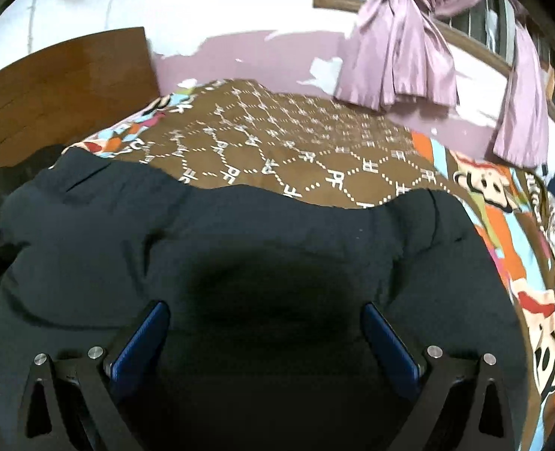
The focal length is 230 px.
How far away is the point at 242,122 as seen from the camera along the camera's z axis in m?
0.551

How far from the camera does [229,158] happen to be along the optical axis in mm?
361

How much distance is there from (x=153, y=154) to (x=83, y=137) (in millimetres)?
721

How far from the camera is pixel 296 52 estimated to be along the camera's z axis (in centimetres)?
76.3

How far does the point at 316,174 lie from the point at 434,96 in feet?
2.369

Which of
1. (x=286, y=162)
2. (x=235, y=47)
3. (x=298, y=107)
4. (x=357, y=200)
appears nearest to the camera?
(x=357, y=200)

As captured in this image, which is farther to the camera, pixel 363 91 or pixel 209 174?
pixel 363 91

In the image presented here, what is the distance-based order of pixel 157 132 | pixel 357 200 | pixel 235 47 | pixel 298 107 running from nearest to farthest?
pixel 357 200
pixel 157 132
pixel 298 107
pixel 235 47

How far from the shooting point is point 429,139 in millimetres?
602

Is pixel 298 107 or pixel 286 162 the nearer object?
pixel 286 162

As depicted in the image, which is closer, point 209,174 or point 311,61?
point 209,174

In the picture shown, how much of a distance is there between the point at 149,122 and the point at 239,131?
413 millimetres

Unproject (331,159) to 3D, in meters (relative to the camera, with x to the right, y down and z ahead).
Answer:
(0.090, -0.109, 0.362)

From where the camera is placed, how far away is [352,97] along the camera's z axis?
0.767 metres

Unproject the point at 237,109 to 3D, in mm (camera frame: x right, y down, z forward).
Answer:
(-109, -333, 590)

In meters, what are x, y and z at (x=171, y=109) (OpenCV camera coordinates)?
(-0.350, -0.398, 0.648)

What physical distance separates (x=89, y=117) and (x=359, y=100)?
1.123 metres

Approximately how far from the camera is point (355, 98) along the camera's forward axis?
766 mm

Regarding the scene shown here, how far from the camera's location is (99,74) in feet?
2.028

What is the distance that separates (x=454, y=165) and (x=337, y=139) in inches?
17.73

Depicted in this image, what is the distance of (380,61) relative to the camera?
61.0 centimetres

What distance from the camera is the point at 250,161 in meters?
0.364

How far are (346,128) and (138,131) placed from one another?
623 millimetres
